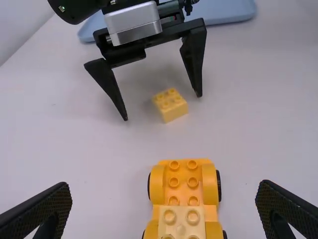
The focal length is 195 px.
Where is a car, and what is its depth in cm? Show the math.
Location: (185, 183)
Endpoints: (149, 198), (220, 198)
Size in the image = 220 − 149 = 71 px
Physical size ≈ 5.8 cm
Distance = focal length × physical size / size in the image = 195 × 5.8 / 71 = 15.9 cm
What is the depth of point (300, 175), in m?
0.174
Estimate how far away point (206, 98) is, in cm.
25.6
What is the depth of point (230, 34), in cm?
34.7
